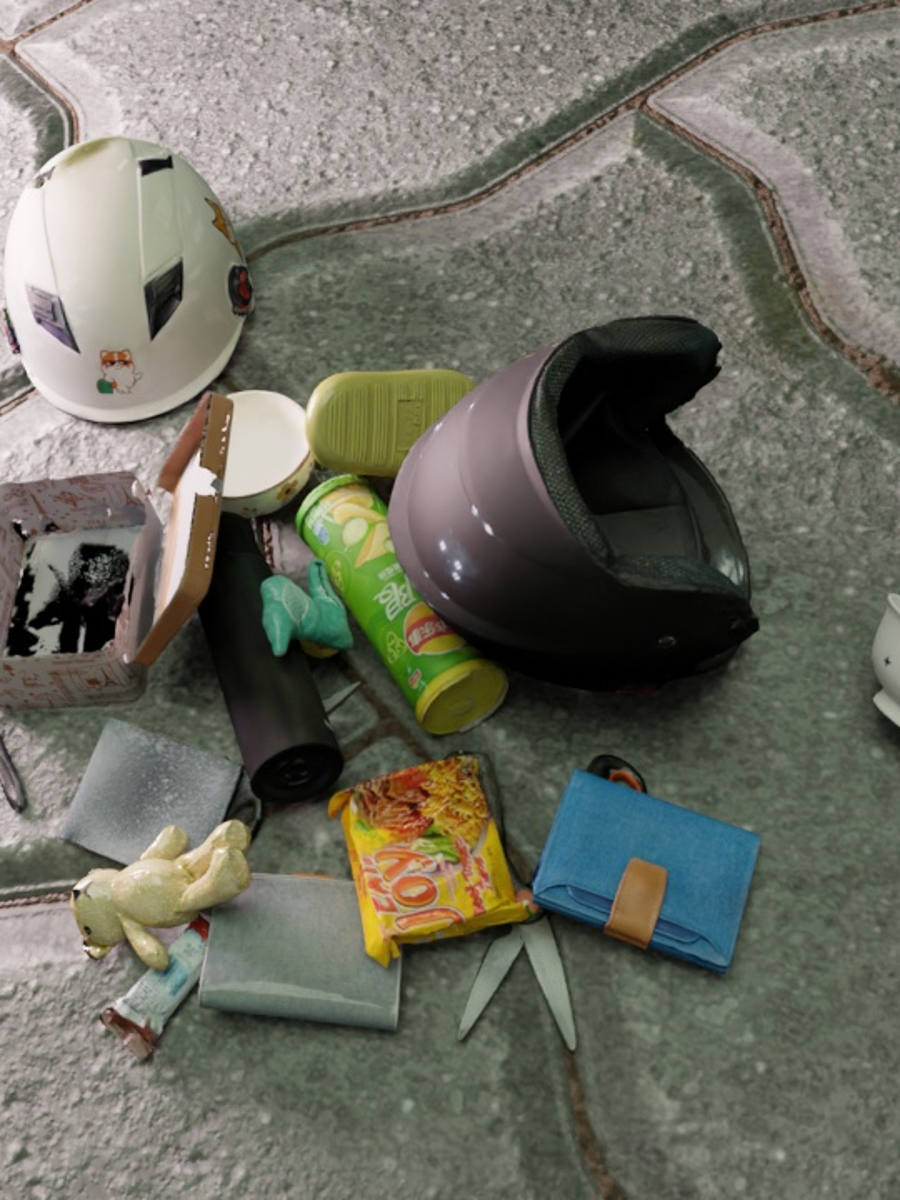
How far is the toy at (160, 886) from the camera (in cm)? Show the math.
Edge pixels: (81, 938), (250, 837)
Actual span across the line of sight ≈ 13.2 cm
Span in pixels = √((250 − 81)² + (938 − 837)²) = 197 px
Focal length ≈ 1530 px
Depth = focal length × actual span ÷ span in pixels = 1530 × 13.2 ÷ 197 = 102.5 cm
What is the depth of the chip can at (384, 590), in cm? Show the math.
Edge pixels: (314, 487), (479, 723)
Actual span across the line of sight ≈ 21.5 cm
Span in pixels = √((479 − 314)² + (723 − 487)²) = 288 px
Depth = focal length × actual span ÷ span in pixels = 1530 × 21.5 ÷ 288 = 114.2 cm
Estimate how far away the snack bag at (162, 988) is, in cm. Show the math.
Edge pixels: (104, 1024), (208, 920)
Actual span across the line of sight ≈ 9.9 cm
Span in pixels = √((208 − 104)² + (1024 − 920)²) = 147 px
Depth = focal length × actual span ÷ span in pixels = 1530 × 9.9 ÷ 147 = 103.0 cm
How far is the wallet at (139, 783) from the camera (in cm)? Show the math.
Edge pixels: (90, 760), (225, 817)
Actual span across the line of sight ≈ 10.5 cm
Span in pixels = √((225 − 90)² + (817 − 760)²) = 147 px
Depth = focal length × actual span ÷ span in pixels = 1530 × 10.5 ÷ 147 = 109.3 cm
